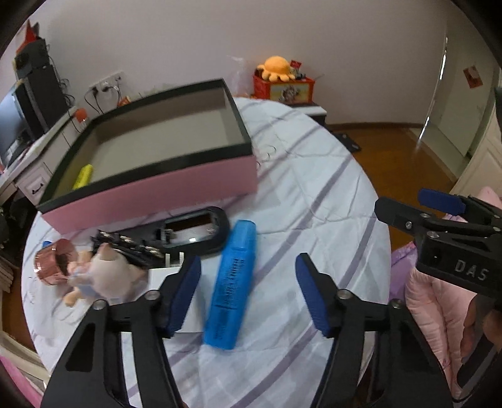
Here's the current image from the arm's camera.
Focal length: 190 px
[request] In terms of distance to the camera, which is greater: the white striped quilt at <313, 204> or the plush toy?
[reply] white striped quilt
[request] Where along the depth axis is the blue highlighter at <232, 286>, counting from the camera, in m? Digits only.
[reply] 0.128
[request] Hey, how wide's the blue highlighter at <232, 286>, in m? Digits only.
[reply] 0.026
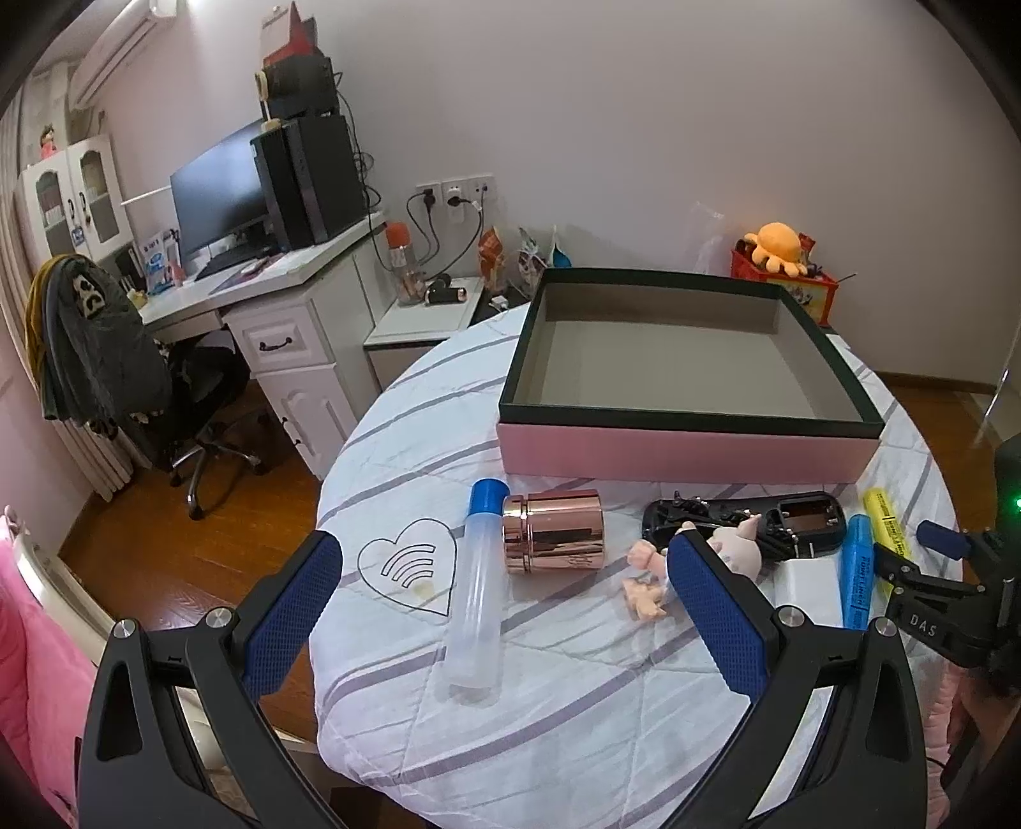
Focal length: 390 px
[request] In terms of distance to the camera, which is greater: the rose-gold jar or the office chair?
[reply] office chair
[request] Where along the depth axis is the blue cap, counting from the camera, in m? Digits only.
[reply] 0.234
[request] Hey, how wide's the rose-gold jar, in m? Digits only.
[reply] 0.052
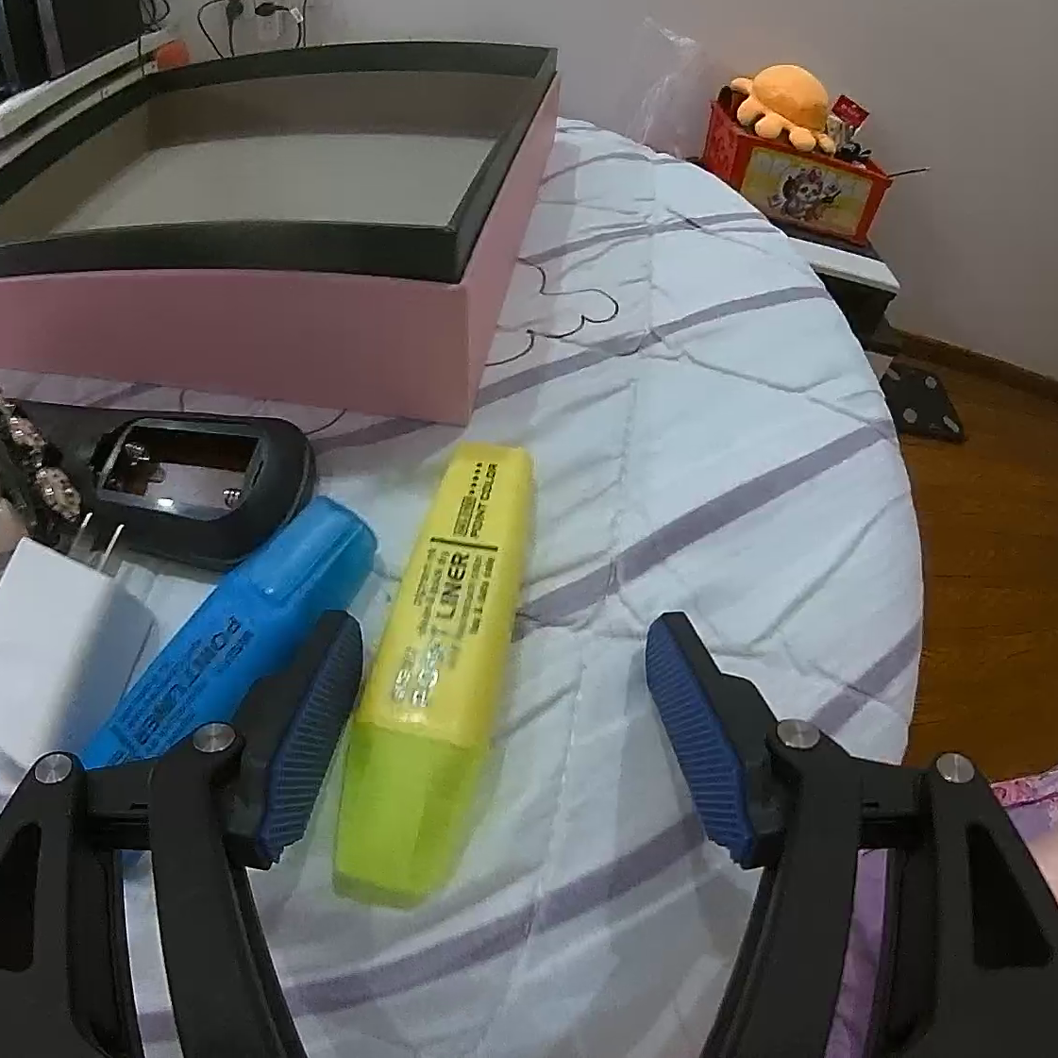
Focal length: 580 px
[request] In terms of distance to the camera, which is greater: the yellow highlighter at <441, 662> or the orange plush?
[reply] orange plush
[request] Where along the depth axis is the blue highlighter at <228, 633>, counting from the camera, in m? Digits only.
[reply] 0.106
